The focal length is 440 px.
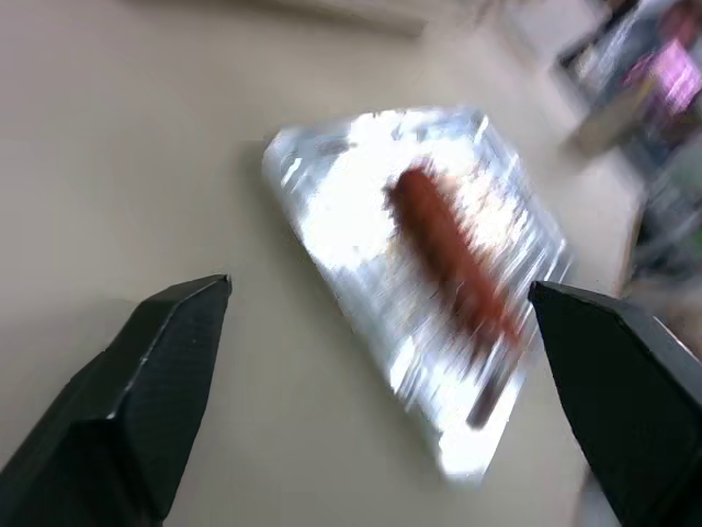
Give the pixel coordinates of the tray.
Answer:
[362, 231]

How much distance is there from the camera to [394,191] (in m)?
0.191

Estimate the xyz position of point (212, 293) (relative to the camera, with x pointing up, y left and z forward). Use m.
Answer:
(-0.006, 0.029, 0.089)

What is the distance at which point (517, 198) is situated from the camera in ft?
0.880

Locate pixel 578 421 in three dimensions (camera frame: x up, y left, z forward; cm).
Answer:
(-2.9, -4.2, 7.9)

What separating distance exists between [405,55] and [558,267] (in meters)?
0.158

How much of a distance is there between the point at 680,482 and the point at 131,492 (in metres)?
0.077

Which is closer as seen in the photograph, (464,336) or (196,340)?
(196,340)

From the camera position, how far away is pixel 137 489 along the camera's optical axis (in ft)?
0.205

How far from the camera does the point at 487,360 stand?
0.585ft

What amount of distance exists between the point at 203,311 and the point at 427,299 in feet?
0.353

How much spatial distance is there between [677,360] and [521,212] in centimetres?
21.4

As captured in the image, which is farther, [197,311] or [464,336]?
[464,336]

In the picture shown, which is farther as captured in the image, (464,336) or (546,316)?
(464,336)

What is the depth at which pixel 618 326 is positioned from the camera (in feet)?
0.229

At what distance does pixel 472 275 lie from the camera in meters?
0.186

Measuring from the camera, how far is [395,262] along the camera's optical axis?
0.172 metres

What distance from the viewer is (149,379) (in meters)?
0.062
